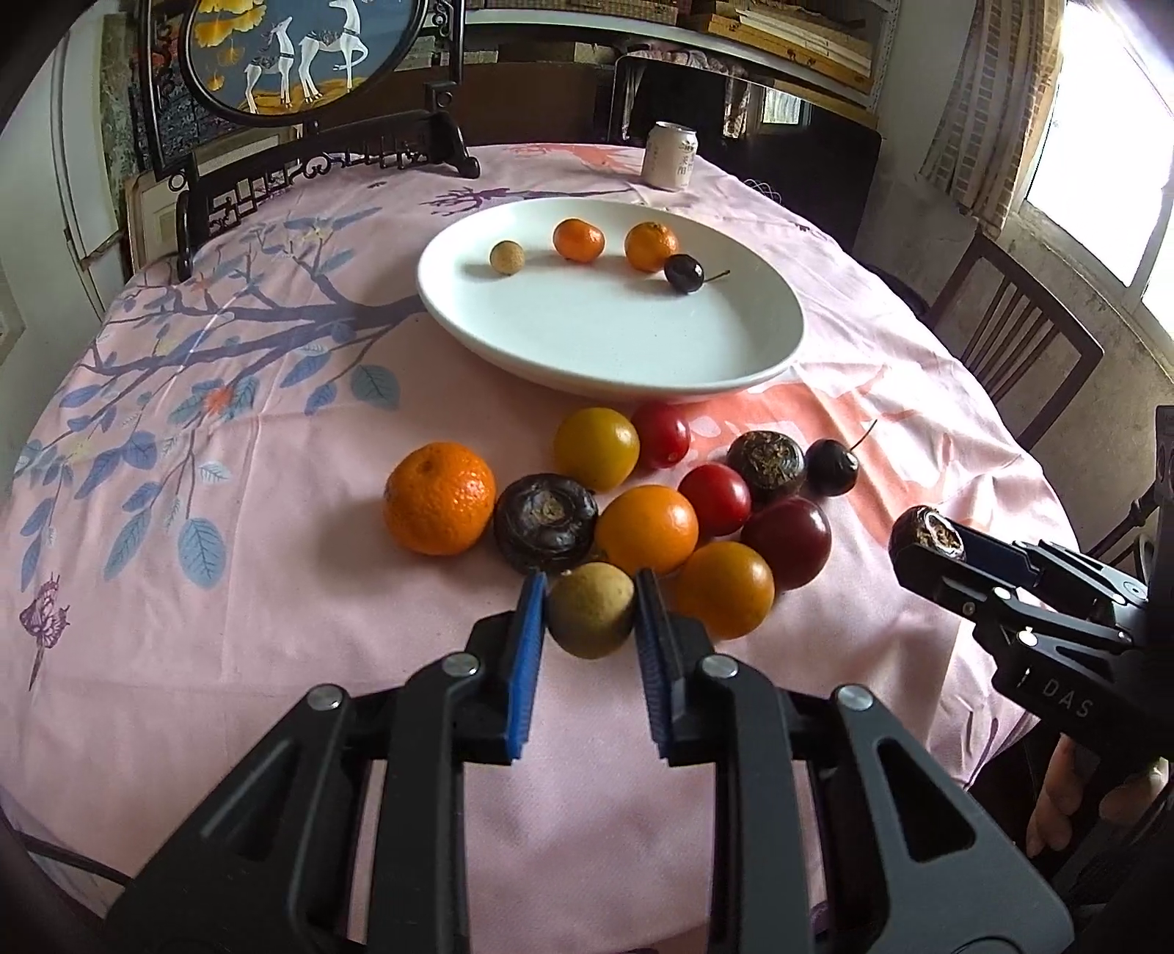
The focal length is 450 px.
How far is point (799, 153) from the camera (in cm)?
155.0
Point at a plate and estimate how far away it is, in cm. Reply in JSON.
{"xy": [601, 329], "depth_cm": 26.5}
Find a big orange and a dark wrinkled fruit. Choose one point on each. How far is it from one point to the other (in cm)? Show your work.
Big orange: pixel (438, 498), depth ≈ 15.1 cm
Dark wrinkled fruit: pixel (544, 518), depth ≈ 16.6 cm
Difference in the image plane ≈ 3.7 cm
Depth difference = 16.6 - 15.1 = 1.5 cm
Straight-line distance = sqrt(difference in the image plane^2 + depth difference^2) = sqrt(3.7^2 + 1.5^2) = 4.0 cm
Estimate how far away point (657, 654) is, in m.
0.079
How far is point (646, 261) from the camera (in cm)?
30.7
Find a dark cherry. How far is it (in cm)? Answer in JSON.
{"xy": [833, 468], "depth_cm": 20.0}
